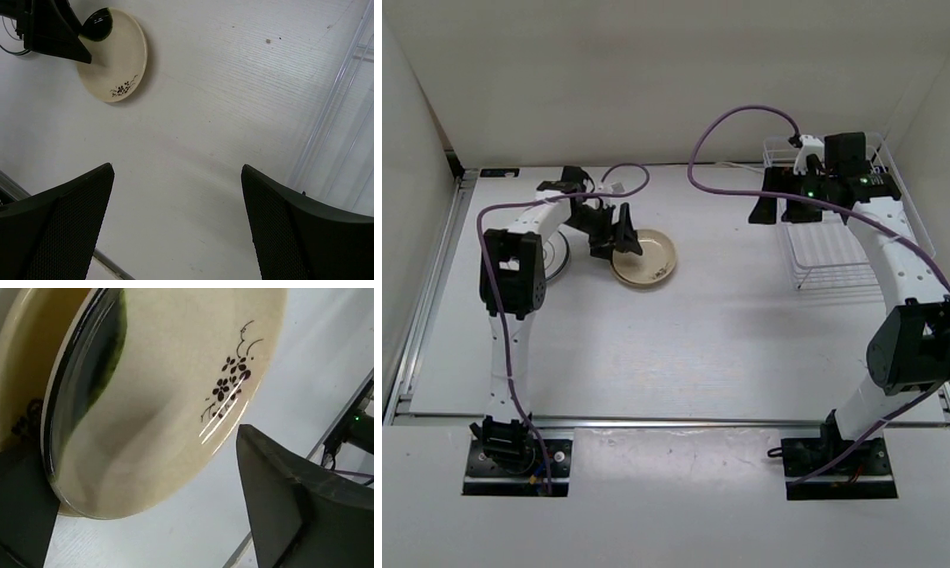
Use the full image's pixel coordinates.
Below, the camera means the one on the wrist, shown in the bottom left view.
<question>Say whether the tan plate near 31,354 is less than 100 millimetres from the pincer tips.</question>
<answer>yes</answer>
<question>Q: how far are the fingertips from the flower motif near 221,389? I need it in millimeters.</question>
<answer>70 millimetres</answer>
